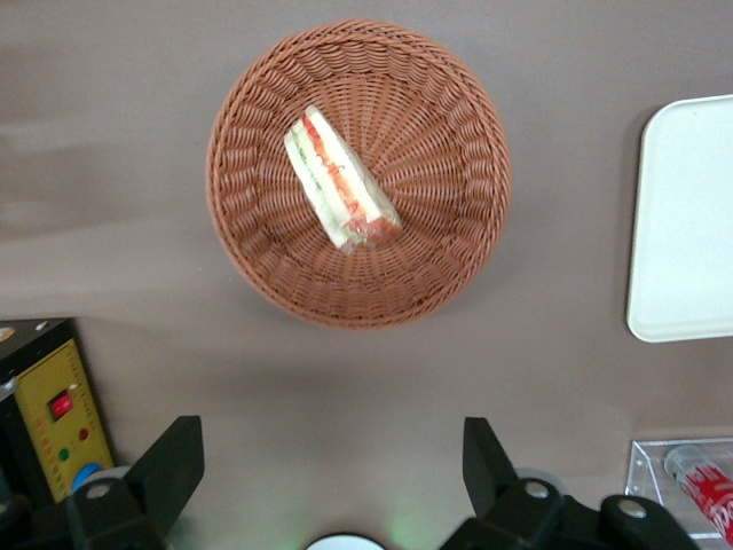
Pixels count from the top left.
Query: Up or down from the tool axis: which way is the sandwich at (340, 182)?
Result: up
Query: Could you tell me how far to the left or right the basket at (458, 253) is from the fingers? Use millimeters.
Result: 106mm right
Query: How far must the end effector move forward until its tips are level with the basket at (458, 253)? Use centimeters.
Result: approximately 30.4cm
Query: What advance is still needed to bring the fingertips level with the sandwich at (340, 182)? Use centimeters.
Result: approximately 23.4cm
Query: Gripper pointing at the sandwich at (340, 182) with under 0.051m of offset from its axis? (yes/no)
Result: no
